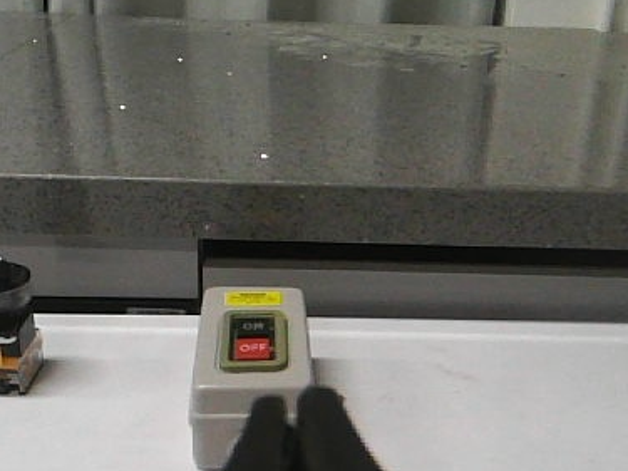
Which is closer: the spot at pixel <258, 423>, the spot at pixel <308, 317>?
the spot at pixel <258, 423>
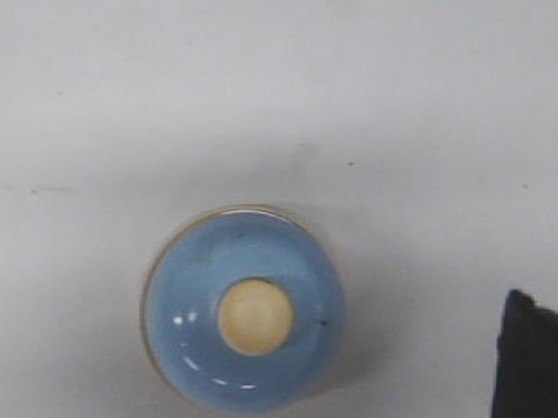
Which is closer: the spot at pixel <230, 82>, the spot at pixel <222, 327>?
the spot at pixel <222, 327>
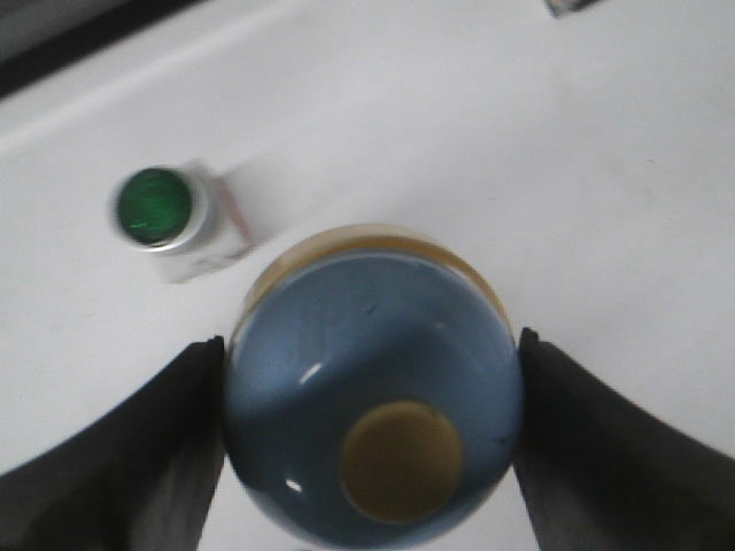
Which is closer: the spot at pixel <587, 439>, the spot at pixel <1, 320>?
the spot at pixel <587, 439>
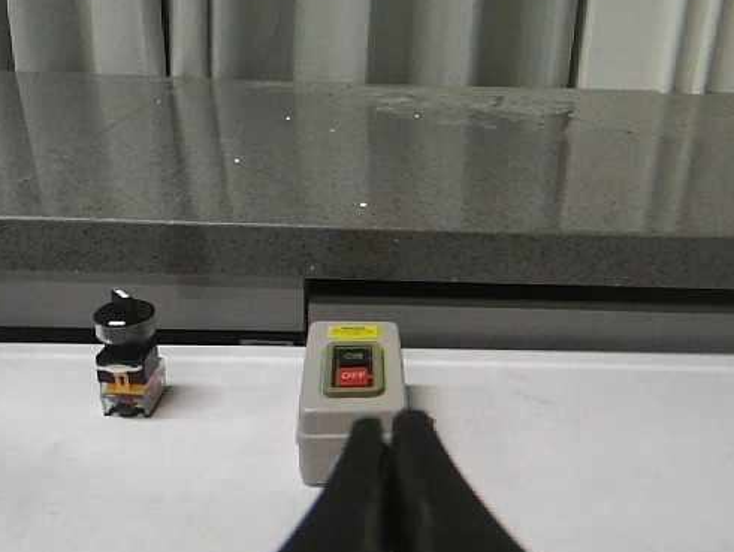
Which is closer: the spot at pixel <582, 310>, the spot at pixel <655, 494>?
the spot at pixel <655, 494>
